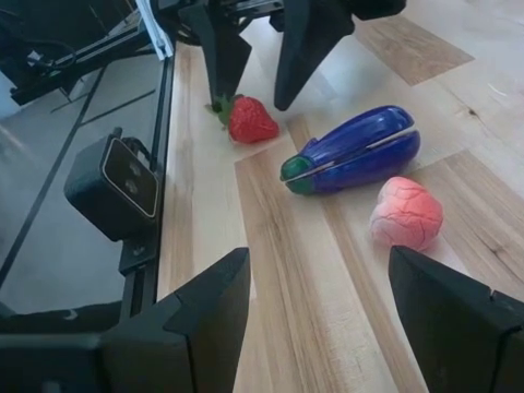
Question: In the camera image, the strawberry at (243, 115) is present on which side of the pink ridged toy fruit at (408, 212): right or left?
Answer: left

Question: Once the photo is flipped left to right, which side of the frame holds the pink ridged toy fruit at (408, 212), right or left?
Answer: left

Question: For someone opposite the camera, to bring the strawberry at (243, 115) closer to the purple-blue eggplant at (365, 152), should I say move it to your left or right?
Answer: left

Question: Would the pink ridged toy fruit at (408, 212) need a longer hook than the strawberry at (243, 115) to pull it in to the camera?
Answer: no

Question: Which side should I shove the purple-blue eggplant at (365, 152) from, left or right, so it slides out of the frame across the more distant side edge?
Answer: right

